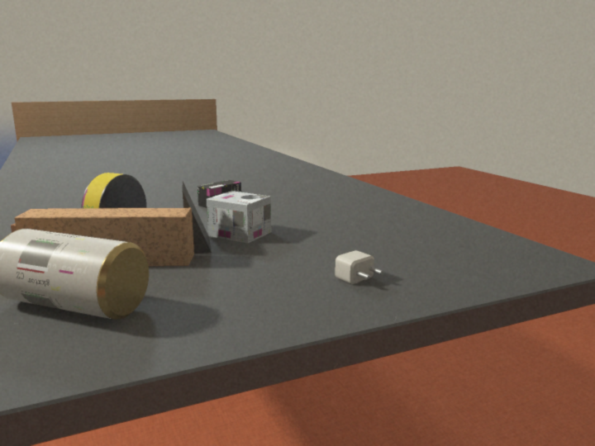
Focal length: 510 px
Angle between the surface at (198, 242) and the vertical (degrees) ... 0 deg
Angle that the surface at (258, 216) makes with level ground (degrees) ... 90 deg
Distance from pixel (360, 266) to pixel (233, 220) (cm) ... 20 cm
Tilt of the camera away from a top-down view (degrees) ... 74 deg
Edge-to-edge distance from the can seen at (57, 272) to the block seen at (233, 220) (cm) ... 19 cm
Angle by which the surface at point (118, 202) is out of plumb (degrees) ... 0 deg
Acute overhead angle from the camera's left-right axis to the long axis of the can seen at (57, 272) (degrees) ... 20 deg
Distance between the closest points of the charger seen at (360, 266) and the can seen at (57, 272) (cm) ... 18 cm
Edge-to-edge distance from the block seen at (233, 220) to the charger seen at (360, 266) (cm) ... 15 cm
